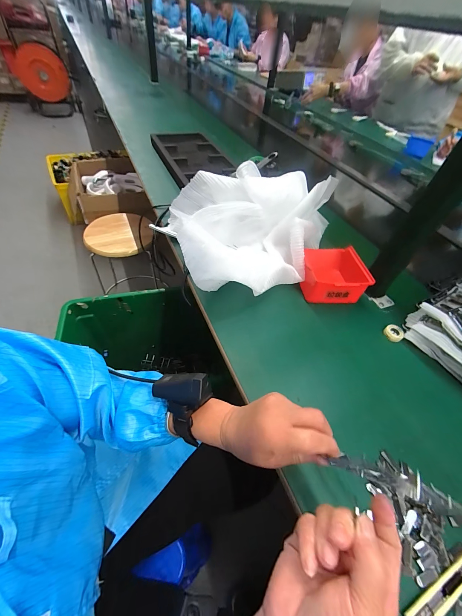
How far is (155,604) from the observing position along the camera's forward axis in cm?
39.7

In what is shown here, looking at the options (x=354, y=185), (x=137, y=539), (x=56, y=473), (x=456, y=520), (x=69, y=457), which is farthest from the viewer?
(x=354, y=185)

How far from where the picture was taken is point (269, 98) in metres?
1.92

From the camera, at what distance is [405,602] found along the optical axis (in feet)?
0.86

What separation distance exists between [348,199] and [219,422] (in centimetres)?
248.1

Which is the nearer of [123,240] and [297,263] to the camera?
[297,263]

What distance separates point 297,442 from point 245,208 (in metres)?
0.39

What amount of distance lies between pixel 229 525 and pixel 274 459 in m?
0.38

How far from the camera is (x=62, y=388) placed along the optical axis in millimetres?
291

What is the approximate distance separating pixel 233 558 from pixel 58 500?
392 millimetres

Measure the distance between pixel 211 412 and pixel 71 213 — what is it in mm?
2028

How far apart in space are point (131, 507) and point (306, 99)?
2.36 meters

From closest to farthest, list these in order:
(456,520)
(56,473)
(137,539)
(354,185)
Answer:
1. (56,473)
2. (456,520)
3. (137,539)
4. (354,185)

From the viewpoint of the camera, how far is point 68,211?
70.75 inches

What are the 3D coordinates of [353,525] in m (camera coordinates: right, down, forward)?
(0.094, 0.168, 0.195)

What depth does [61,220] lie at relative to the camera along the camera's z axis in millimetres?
2073

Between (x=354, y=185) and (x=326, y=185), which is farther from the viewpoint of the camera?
(x=354, y=185)

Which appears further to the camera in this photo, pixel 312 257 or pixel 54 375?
pixel 312 257

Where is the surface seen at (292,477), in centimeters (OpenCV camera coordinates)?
(7.7, 21.4, 32.0)

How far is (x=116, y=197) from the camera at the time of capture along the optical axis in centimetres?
131.6

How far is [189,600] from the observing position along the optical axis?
200mm

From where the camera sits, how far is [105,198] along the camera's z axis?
4.288 feet

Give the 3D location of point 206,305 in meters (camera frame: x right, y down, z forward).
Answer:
(-0.045, -0.005, 0.468)
